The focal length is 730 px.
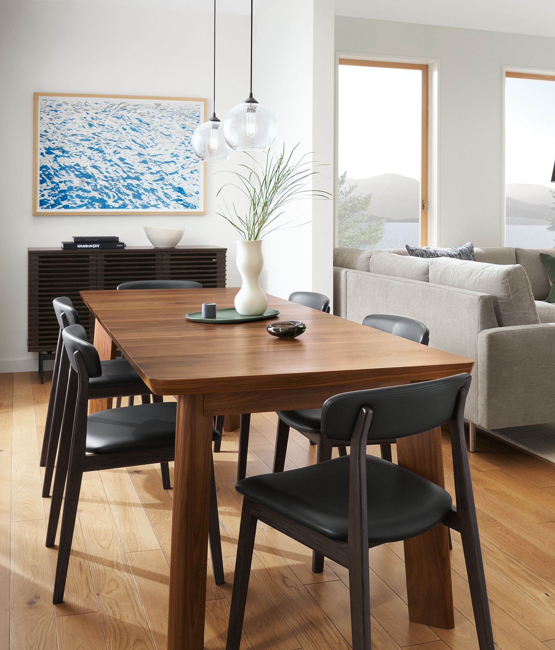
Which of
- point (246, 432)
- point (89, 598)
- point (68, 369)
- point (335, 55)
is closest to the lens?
point (89, 598)

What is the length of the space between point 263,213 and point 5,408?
2483 mm

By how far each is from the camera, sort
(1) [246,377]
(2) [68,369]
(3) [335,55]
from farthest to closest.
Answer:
1. (3) [335,55]
2. (2) [68,369]
3. (1) [246,377]

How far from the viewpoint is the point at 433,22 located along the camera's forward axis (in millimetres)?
6338

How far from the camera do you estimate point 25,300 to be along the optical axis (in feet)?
19.0

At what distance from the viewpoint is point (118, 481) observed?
3.28 m

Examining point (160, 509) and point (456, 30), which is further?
point (456, 30)

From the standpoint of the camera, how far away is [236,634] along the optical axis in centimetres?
187

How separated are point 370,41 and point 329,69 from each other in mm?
1634

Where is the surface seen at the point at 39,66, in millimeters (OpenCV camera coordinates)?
(-1798, -1954, 5663)

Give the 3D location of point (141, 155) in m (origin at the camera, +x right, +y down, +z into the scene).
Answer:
(-1.09, -1.35, 5.95)

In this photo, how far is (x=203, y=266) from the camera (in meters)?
5.82

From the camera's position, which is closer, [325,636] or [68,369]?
[325,636]

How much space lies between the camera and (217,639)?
201 cm

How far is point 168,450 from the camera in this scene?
2.22m

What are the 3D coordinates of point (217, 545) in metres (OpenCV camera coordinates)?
(-0.19, 0.70, 2.30)

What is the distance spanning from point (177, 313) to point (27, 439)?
55.3 inches

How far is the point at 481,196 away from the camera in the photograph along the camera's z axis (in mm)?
6725

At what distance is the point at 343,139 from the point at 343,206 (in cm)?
57

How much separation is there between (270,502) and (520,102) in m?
6.18

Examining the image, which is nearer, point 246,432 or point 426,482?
point 426,482

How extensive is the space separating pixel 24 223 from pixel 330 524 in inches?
188

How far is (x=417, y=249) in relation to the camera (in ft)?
18.9
